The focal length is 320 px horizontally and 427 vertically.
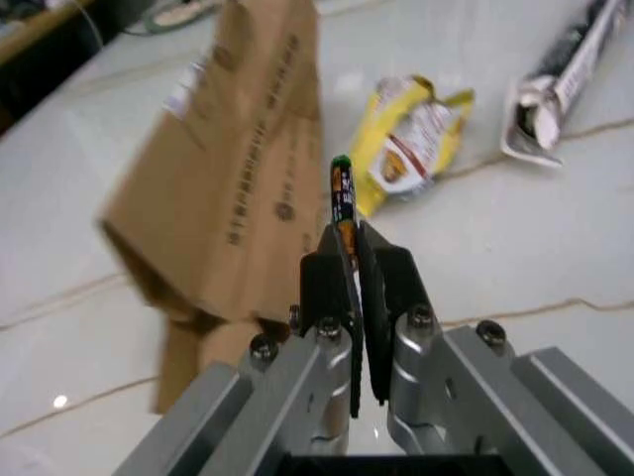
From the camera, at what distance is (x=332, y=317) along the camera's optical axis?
3.52 inches

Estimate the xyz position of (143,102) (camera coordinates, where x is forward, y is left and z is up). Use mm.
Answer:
(420, 225, 136)

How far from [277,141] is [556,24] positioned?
265 millimetres

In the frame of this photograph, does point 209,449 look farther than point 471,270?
No

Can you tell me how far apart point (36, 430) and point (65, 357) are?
1.40 inches

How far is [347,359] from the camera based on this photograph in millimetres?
83

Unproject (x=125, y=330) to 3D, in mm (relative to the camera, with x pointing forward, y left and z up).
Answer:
(209, 124, -44)

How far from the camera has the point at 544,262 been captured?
16.4cm

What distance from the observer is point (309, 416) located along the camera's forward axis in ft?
0.245

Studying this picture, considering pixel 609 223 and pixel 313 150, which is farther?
pixel 313 150

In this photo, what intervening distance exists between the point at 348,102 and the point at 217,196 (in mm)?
159

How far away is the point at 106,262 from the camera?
0.829ft

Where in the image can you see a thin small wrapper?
[342, 204]

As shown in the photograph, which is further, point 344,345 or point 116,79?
point 116,79

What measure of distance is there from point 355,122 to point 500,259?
0.486 ft

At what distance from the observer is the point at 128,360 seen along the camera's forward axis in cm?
19.4

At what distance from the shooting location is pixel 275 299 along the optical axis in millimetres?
161

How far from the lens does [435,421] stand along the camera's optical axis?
0.280 ft
